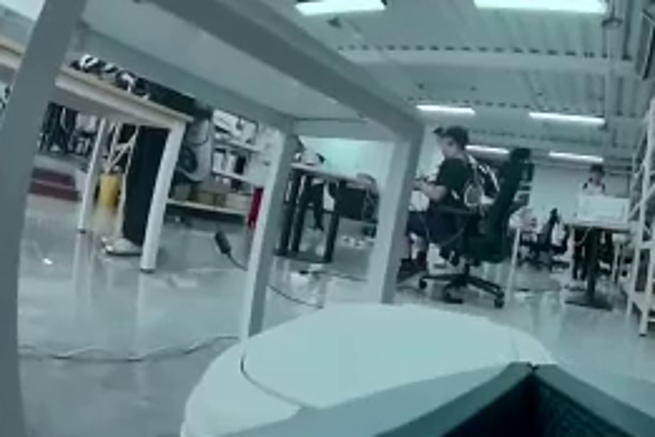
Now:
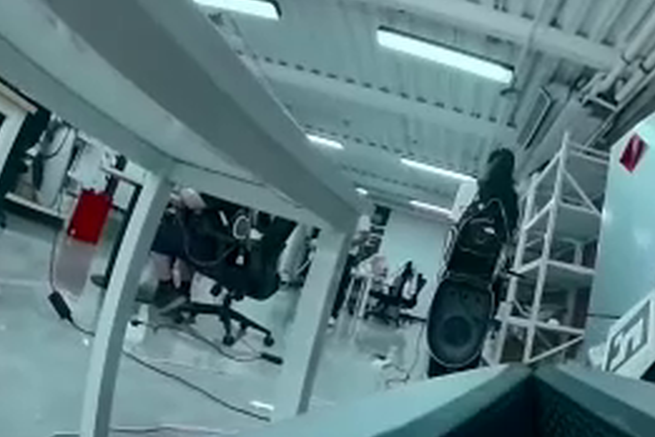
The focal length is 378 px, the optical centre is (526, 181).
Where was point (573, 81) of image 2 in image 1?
out of view
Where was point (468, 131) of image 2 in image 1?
[586, 73]
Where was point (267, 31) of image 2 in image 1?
[381, 22]
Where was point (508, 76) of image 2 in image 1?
[604, 6]
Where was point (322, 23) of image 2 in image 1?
[425, 2]
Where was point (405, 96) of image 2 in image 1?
[519, 51]
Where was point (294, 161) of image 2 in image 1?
[344, 78]
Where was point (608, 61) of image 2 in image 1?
out of view
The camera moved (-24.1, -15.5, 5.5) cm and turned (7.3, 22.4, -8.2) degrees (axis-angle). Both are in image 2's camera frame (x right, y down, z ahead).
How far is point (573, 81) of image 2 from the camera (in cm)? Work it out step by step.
In image 1: out of view, so can't triangulate
Depth: about 353.9 cm
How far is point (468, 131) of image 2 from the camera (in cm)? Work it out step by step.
In image 1: (586, 73)
Lens distortion: small
Without the rotation = (586, 73) rotated by (-7.3, -22.4, 8.2) degrees = (448, 122)
Disparity in x = 448 - 468 = -20 px
Pixels from centre = 448 - 526 = -78 px
Depth = (focal length * move right - pixels from centre * move ahead) / disparity = (378 * (-24.1) - (-78) * 5.5) / (-20) = (-9109.8 - (-429)) / (-20) = -8680.8 / (-20) = 434.0 cm
